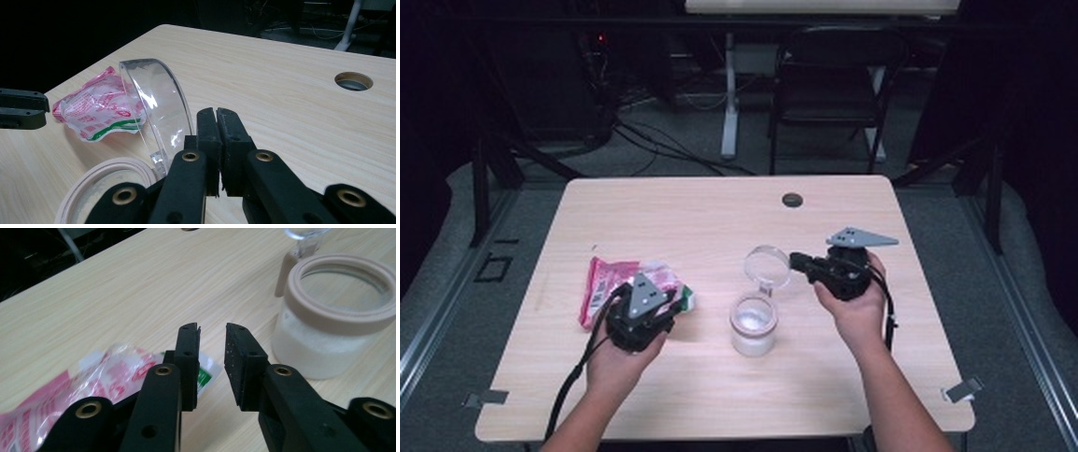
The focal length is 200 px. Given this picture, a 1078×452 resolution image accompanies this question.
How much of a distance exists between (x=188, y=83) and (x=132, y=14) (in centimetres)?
104.0

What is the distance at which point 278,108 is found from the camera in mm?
305

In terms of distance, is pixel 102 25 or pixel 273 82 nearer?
pixel 273 82

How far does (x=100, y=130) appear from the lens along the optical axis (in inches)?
10.84

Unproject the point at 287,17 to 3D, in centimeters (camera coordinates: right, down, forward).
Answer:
(70.2, -74.4, 156.9)

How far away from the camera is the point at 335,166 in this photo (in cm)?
22.8

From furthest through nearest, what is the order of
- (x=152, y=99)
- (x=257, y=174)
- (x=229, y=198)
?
(x=229, y=198) → (x=152, y=99) → (x=257, y=174)

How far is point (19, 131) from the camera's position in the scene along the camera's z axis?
15.35 inches

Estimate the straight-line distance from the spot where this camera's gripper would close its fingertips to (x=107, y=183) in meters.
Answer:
0.117

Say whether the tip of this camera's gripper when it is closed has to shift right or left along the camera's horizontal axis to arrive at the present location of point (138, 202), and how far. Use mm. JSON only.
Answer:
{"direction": "left", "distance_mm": 25}

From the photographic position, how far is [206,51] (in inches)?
18.41

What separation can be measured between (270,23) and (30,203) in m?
1.979

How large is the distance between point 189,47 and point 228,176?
1.491 ft

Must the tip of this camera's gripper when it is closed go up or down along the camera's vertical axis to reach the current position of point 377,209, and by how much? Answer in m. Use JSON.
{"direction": "down", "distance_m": 0.017}

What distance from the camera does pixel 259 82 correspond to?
355mm

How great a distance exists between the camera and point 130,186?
61mm

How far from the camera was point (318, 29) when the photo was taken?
1619 mm

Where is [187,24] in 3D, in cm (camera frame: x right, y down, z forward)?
(-7.6, -67.2, 154.5)

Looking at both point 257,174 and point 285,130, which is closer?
point 257,174

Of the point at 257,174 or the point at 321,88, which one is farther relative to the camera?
the point at 321,88

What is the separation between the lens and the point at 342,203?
53 mm

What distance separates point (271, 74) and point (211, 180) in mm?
328

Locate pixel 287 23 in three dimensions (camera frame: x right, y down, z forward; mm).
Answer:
(784, -774, 1754)

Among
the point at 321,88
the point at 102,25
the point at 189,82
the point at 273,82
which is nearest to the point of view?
the point at 321,88

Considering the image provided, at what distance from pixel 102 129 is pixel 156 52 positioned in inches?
11.65

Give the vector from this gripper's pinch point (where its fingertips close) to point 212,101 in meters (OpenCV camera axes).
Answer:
(0.017, -0.027, 0.231)

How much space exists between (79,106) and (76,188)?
0.217 meters
